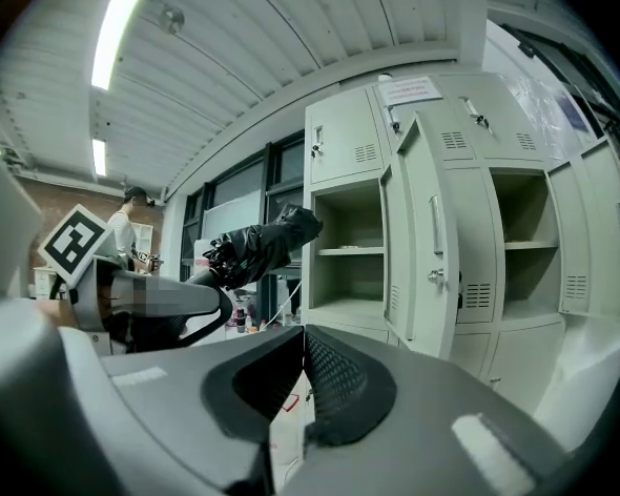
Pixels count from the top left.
checking depth order, the point at 373,279 or the point at 228,141 nearer the camera? the point at 373,279
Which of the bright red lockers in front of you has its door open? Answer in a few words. The lockers are pale grey-green, not red.
Ranking the umbrella seen at 263,243 and the point at 395,187 by distance from the camera, which comes out farther? the point at 395,187
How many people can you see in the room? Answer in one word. One
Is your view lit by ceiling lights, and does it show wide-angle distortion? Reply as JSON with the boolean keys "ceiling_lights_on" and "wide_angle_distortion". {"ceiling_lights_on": true, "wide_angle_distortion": true}
